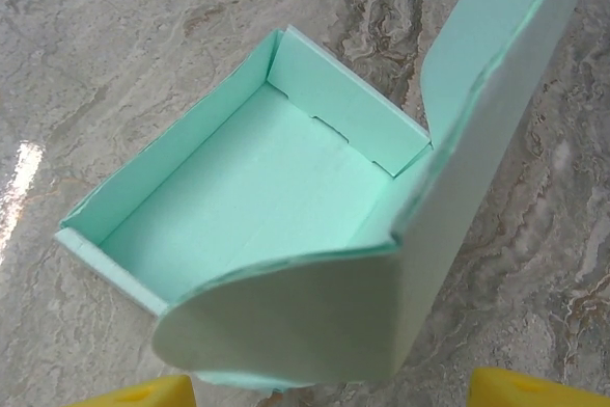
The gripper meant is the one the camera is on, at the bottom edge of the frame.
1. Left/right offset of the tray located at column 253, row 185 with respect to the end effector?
1.5 inches left or so.
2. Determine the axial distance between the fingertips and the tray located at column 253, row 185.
5.5 inches from the fingertips.
